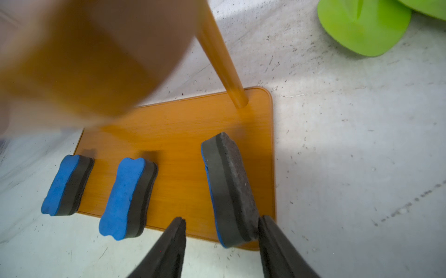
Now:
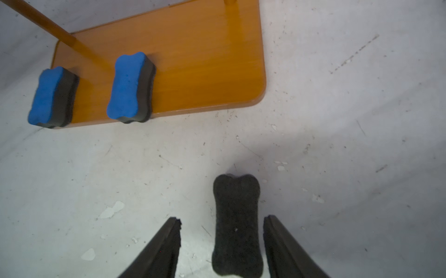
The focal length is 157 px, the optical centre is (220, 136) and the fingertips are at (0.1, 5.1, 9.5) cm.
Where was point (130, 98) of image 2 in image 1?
[121, 216]
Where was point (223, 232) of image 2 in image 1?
out of view
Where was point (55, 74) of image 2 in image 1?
[72, 162]
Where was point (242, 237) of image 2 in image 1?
out of view
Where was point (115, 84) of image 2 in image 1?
[113, 193]
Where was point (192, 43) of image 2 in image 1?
[196, 147]
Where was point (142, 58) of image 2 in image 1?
[142, 167]
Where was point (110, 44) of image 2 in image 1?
[125, 132]
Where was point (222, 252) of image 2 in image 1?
out of view
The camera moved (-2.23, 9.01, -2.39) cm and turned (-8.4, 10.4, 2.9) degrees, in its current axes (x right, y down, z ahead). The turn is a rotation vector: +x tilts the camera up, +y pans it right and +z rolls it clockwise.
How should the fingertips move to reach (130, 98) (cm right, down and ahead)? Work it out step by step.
Same point in image 1: (121, 216)
Lens distortion: small
Without the rotation = (121, 216) rotated by (8.4, -10.4, -2.9) degrees = (89, 203)
Parallax in y = 203 - 98 = 105 px
Pixels from centre = 203 - 136 = 67 px
Depth = (focal length * move down - pixels from centre * move ahead) / parallax = (157 * 9.01 - 67 * (-2.39)) / 105 = (1414.57 - (-160.13)) / 105 = 1574.7 / 105 = 15.0 cm
Right of the camera: about -8.7 cm
Down from the camera: about -3.4 cm
Offset = (right, down, depth) - fingertips = (-8.7, -3.4, 15.0) - (0.1, 5.1, 9.5) = (-8.8, -8.5, 5.5) cm
Between the fingers? no
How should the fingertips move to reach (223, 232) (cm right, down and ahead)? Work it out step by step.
Same point in image 1: out of view, so can't triangulate
Depth: about 12.4 cm
Right of the camera: about 0.3 cm
Down from the camera: about 7.1 cm
Offset = (right, down, depth) - fingertips = (0.3, 7.1, 12.4) - (0.1, 5.1, 9.5) = (0.2, 2.0, 2.9) cm
Between the fingers? no
